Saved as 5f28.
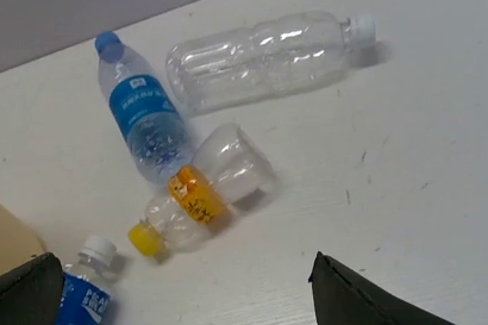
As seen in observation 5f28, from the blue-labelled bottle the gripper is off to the right.
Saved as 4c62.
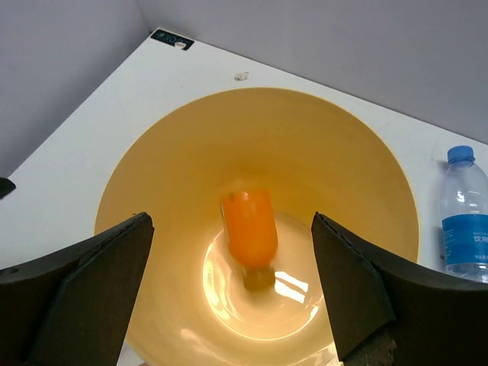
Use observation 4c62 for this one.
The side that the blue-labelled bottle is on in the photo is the right.
